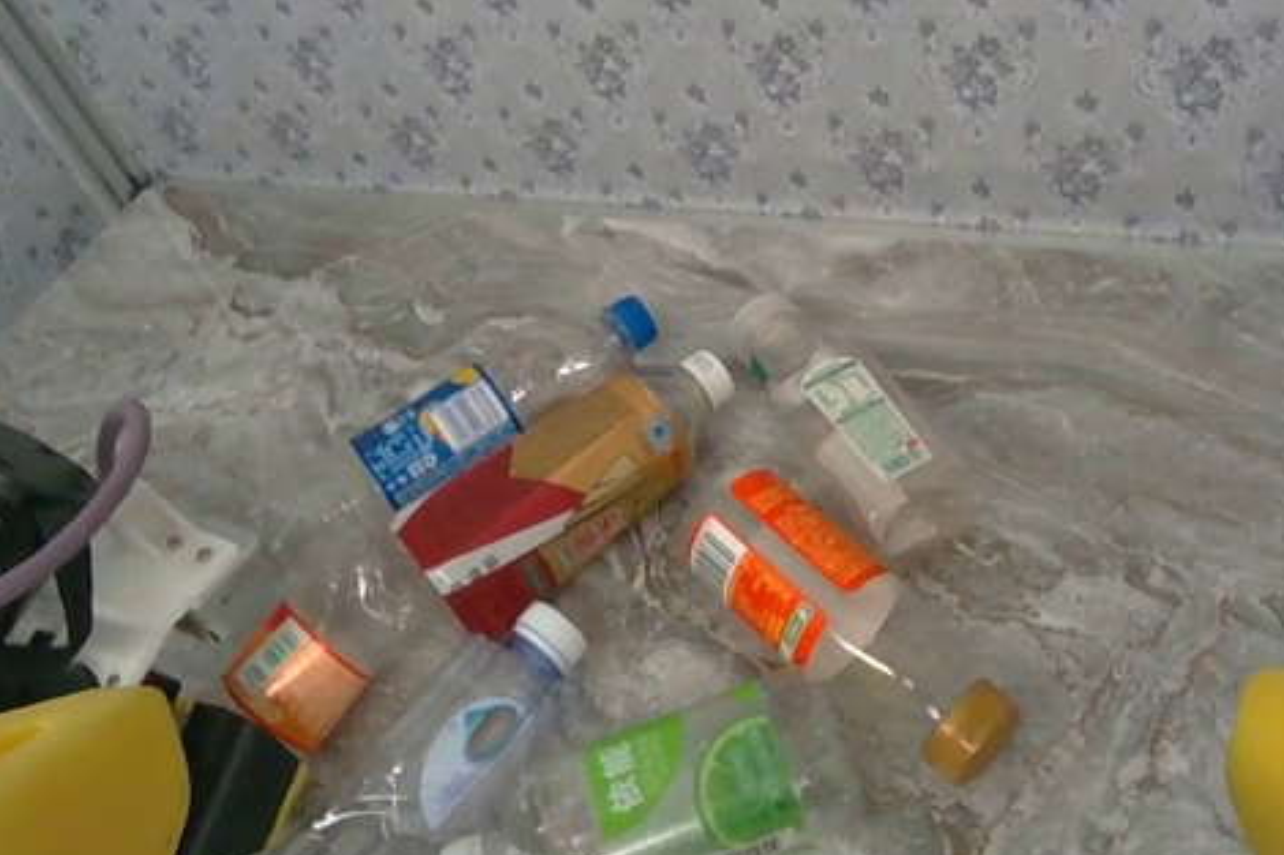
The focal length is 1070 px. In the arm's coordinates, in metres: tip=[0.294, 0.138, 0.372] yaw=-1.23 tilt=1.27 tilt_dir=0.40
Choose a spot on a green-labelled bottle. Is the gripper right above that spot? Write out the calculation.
Green-labelled bottle: pixel (692, 777)
Going straight down, the gripper lands: below the picture
Offset right in the picture ≈ -0.062 m
Offset up in the picture ≈ 0.131 m
Picture right, in the arm's axes = (cos(yaw), sin(yaw)) = (cos(-1.23), sin(-1.23)) = (0.334, -0.942)
Picture up, in the arm's axes = (-sin(yaw), cos(yaw)) = (0.942, 0.334)
Move = offset right × picture right + offset up × picture up = -0.062 × (0.334, -0.942) + 0.131 × (0.942, 0.334) = (0.103, 0.102) m
New position = tip + move = (0.294, 0.138) + (0.103, 0.102) = (0.397, 0.240) m
Length of the move = √(0.103² + 0.102²) = 0.145 m
Lined up (within 0.02 m)? 0.145 ≥ 0.02, so no
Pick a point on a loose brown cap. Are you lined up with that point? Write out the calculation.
Loose brown cap: pixel (971, 725)
Going straight down, the gripper lands: below the picture
Offset right in the picture ≈ 0.043 m
Offset up in the picture ≈ 0.147 m
Picture right, in the arm's axes = (cos(yaw), sin(yaw)) = (cos(-1.23), sin(-1.23)) = (0.334, -0.942)
Picture up, in the arm's axes = (-sin(yaw), cos(yaw)) = (0.942, 0.334)
Move = offset right × picture right + offset up × picture up = 0.043 × (0.334, -0.942) + 0.147 × (0.942, 0.334) = (0.153, 0.009) m
New position = tip + move = (0.294, 0.138) + (0.153, 0.009) = (0.447, 0.147) m
Length of the move = √(0.153² + 0.009²) = 0.153 m
Lined up (within 0.02 m)? 0.153 ≥ 0.02, so no
